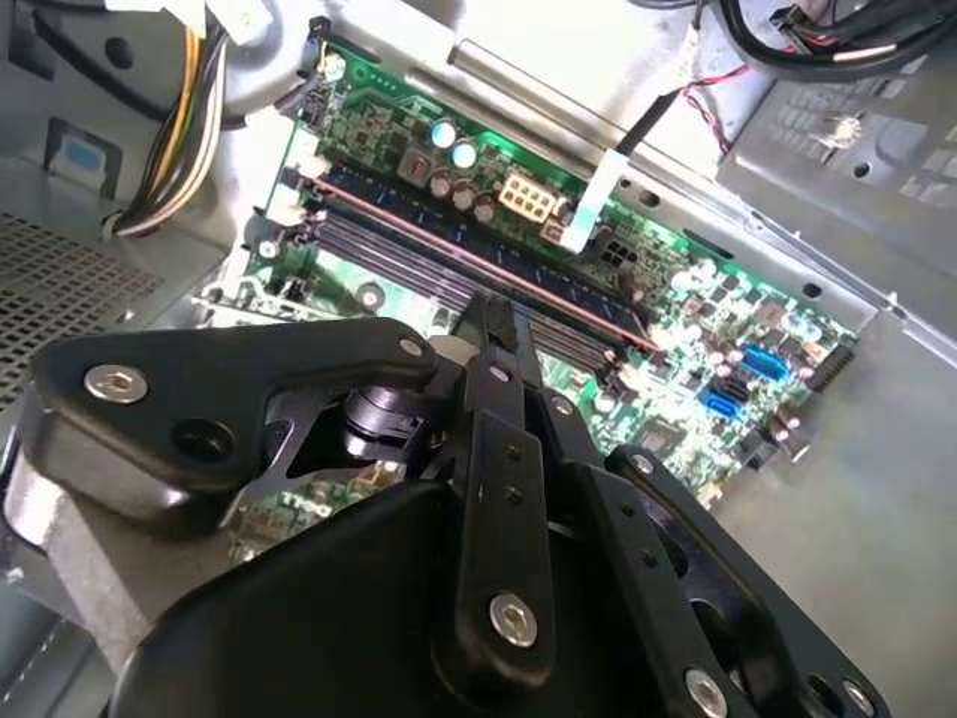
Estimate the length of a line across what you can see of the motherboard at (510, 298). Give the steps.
Real size ≈ 24.3 cm
Opposite edges: (278, 180), (804, 448)
Size in pixels = √((804 - 278)² + (448 - 180)²) = 590 px
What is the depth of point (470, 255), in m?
0.20
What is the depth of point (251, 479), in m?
0.07
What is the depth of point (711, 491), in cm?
29.0
